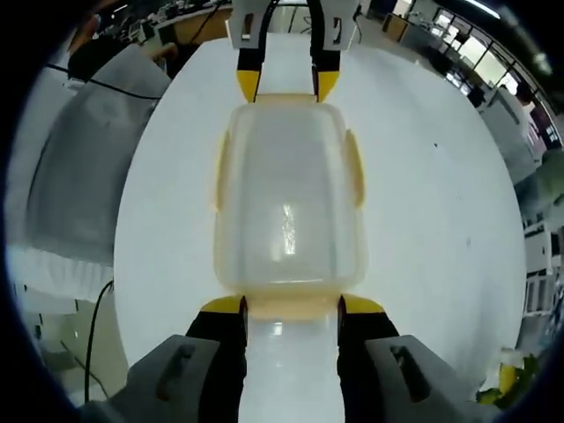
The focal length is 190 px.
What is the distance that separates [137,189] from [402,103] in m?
0.548

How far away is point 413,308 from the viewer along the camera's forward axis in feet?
0.626

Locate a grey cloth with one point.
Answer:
(79, 150)

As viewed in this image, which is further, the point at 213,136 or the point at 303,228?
the point at 213,136

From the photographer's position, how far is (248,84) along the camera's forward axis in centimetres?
13.6

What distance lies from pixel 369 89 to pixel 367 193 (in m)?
0.269

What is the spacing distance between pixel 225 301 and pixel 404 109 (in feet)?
1.494

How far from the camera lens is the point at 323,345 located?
17.7cm

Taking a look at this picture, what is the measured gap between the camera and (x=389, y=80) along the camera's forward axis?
34.2 centimetres

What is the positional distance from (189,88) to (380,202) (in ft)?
1.388

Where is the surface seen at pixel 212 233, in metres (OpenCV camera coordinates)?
(-0.090, 0.023, 0.208)

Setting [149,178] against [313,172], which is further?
[149,178]

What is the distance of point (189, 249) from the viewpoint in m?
0.200

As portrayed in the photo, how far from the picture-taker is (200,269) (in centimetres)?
19.5

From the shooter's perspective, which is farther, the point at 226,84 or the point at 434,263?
the point at 226,84

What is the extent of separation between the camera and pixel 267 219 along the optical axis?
0.177m

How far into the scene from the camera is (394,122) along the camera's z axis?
0.932ft

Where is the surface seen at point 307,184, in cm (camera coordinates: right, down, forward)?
(1.9, -3.0, 18.4)
